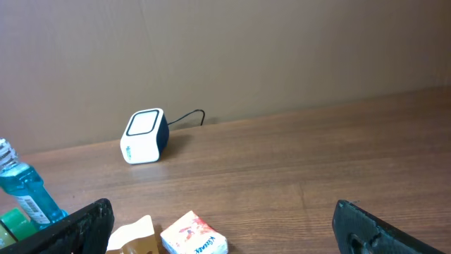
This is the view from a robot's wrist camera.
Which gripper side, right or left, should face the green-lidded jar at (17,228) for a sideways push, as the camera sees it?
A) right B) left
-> B
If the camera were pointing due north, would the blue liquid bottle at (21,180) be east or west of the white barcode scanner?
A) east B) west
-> B
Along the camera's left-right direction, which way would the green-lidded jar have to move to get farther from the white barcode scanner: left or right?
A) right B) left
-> B
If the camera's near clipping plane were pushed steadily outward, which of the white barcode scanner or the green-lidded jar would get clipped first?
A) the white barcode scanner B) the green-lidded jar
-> B
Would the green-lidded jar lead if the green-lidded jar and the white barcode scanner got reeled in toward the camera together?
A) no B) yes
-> B
